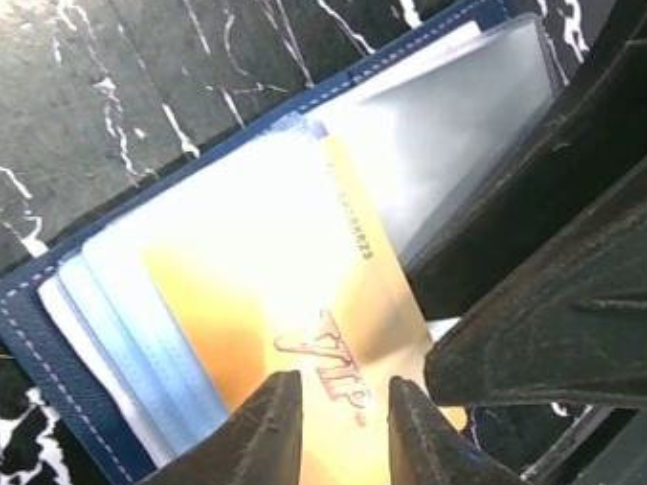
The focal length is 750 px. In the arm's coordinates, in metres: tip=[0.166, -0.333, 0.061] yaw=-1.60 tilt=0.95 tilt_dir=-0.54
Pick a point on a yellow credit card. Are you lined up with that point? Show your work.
Yellow credit card: pixel (282, 278)
Going straight down, the gripper lands at: (263, 370)
Error right in the picture ~ 0.004 m
Error up in the picture ~ 0.021 m
Picture right, in the arm's axes = (cos(yaw), sin(yaw)) = (cos(-1.60), sin(-1.60)) = (-0.029, -1.000)
Picture up, in the arm's axes = (-sin(yaw), cos(yaw)) = (1.000, -0.029)
Move = error right * picture right + error up * picture up = 0.004 * (-0.029, -1.000) + 0.021 * (1.000, -0.029) = (0.021, -0.005) m
Target = tip + move = (0.166, -0.333) + (0.021, -0.005) = (0.187, -0.338) m
Distance to move = sqrt(0.021**2 + (-0.005)**2) = 0.022 m
Lined up (within 0.02 m)? 0.022 >= 0.02, so no
